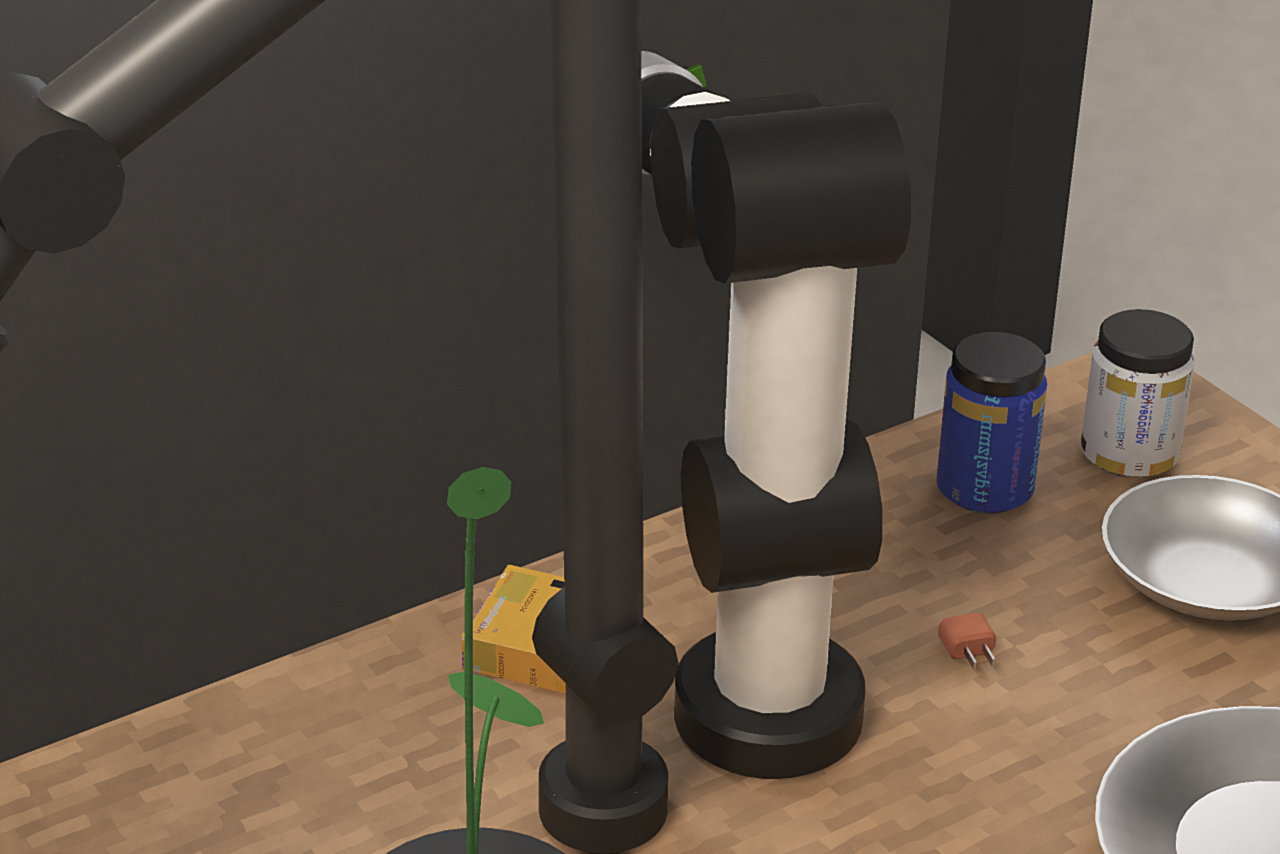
Looking through the camera, the point at 1180,725 is about 1.64 meters away.
Measured from the camera, the closer of the point at 790,302 and the bowl at 1199,545 is the point at 790,302.
The charger at 968,637 and the bowl at 1199,545 are 0.21 meters apart.
